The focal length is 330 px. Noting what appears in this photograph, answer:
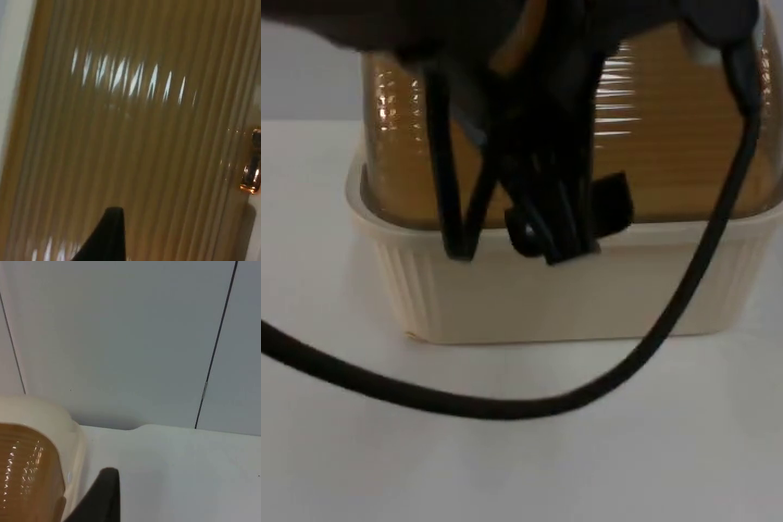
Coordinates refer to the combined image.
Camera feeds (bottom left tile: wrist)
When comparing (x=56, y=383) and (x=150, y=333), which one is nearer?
(x=150, y=333)

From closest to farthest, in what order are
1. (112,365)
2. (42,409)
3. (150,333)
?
(42,409) < (150,333) < (112,365)

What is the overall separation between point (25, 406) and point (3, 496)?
11.7 centimetres

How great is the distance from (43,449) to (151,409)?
0.350 meters

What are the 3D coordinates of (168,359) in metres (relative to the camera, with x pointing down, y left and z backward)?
(-0.062, -0.073, -0.641)

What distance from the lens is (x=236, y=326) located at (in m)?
0.571

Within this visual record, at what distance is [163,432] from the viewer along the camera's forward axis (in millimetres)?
757

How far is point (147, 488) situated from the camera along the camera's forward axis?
64.3 centimetres

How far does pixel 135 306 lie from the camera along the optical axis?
0.574m

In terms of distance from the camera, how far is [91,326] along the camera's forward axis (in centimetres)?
61.6

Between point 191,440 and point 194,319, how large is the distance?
11.33 inches

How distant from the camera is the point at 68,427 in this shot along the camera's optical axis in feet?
1.679

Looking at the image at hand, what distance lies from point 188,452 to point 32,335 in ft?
1.321

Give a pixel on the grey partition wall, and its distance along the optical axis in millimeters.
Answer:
(123,343), 631 millimeters

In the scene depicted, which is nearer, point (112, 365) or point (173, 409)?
point (112, 365)

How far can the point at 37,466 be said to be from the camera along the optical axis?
16.92 inches

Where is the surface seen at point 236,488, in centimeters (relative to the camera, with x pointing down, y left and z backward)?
(19.0, -20.8, -64.9)

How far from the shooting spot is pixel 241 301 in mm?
539
